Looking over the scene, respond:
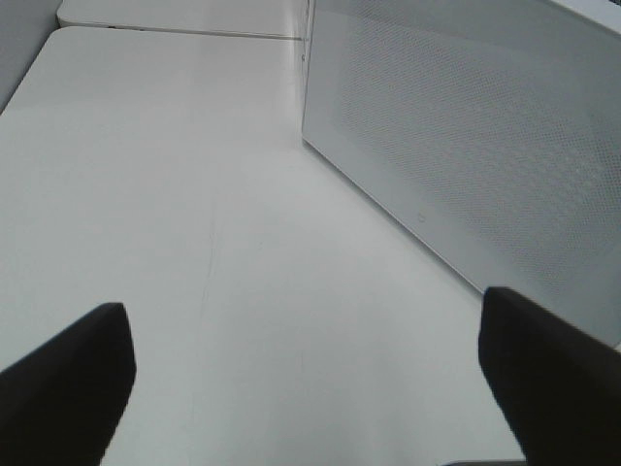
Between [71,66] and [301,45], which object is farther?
[301,45]

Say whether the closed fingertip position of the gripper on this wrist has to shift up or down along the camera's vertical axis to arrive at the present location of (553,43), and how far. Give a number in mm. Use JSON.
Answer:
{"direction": "up", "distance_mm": 131}

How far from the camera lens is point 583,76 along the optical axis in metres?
0.277

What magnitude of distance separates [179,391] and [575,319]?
0.966 feet

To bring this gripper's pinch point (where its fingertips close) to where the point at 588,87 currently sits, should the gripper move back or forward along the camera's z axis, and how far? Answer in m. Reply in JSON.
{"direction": "forward", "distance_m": 0.157}

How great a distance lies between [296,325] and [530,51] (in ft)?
0.854

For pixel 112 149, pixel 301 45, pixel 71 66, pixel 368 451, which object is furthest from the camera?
pixel 301 45

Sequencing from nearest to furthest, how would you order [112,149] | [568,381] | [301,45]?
[568,381] < [112,149] < [301,45]

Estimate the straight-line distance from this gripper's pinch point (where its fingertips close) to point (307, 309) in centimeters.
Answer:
28.9

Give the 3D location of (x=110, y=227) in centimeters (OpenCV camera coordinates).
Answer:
(-18.5, 1.5, 44.8)

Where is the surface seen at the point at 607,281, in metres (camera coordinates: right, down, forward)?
(0.197, 0.045, 0.318)

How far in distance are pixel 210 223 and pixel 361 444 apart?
0.769 feet

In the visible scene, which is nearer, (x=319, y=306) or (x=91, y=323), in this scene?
(x=91, y=323)

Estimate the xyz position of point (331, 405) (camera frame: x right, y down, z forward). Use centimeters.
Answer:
(1.7, 14.2, 35.5)

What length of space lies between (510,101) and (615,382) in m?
0.278

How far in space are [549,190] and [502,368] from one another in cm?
24.9

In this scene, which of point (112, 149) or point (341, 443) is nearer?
point (341, 443)

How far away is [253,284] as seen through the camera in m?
0.418

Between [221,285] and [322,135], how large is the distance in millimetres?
198

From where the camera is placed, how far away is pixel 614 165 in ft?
0.931

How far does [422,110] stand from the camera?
1.267ft

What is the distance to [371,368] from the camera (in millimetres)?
375

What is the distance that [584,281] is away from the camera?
332 millimetres

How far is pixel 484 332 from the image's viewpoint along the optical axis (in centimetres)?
11.9

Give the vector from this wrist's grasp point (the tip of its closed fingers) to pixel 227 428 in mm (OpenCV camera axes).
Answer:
(-57, 121, 219)

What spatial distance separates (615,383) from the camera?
3.00 inches

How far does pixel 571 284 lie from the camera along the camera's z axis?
342 millimetres
